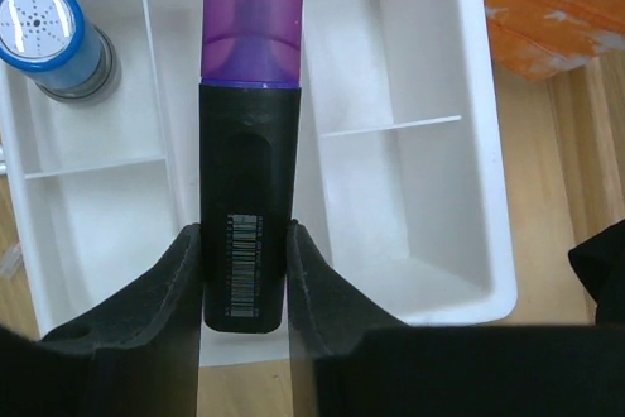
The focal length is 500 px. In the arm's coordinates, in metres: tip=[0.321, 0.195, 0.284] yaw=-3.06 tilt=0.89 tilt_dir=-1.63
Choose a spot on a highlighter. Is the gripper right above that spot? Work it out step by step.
Highlighter: at (251, 181)
Going straight down, the gripper lands at: (247, 236)
Error right in the picture: about -0.001 m
Error up in the picture: about 0.017 m
Picture right, in the arm's axes = (cos(yaw), sin(yaw)) = (cos(-3.06), sin(-3.06)) = (-0.997, -0.082)
Picture up, in the arm's axes = (-sin(yaw), cos(yaw)) = (0.082, -0.997)
Move = error right * picture right + error up * picture up = -0.001 * (-0.997, -0.082) + 0.017 * (0.082, -0.997) = (0.002, -0.017) m
Goal = tip + move = (0.321, 0.195) + (0.002, -0.017) = (0.323, 0.178) m
Length of the move = sqrt(0.002^2 + (-0.017)^2) = 0.017 m
Lined up (within 0.02 m)? 0.017 < 0.02, so yes
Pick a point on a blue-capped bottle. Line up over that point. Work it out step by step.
Blue-capped bottle: at (41, 36)
Going straight down, the gripper lands at: (247, 236)
Error right in the picture: about -0.058 m
Error up in the picture: about 0.060 m
Picture right, in the arm's axes = (cos(yaw), sin(yaw)) = (cos(-3.06), sin(-3.06)) = (-0.997, -0.082)
Picture up, in the arm's axes = (-sin(yaw), cos(yaw)) = (0.082, -0.997)
Move = error right * picture right + error up * picture up = -0.058 * (-0.997, -0.082) + 0.060 * (0.082, -0.997) = (0.063, -0.055) m
Goal = tip + move = (0.321, 0.195) + (0.063, -0.055) = (0.384, 0.140) m
Length of the move = sqrt(0.063^2 + (-0.055)^2) = 0.084 m
Lined up before moving (within 0.02 m)? 0.084 >= 0.02, so no
